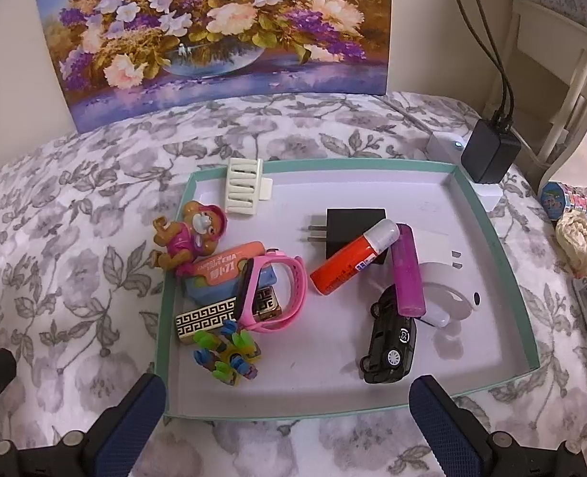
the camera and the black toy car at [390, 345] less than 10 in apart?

Yes

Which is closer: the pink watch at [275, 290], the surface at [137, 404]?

The surface at [137, 404]

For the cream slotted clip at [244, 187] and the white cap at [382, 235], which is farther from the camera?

The cream slotted clip

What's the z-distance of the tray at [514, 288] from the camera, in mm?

205 mm

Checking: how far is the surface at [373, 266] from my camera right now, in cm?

24.7 cm

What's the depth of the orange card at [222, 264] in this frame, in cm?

22.7 cm

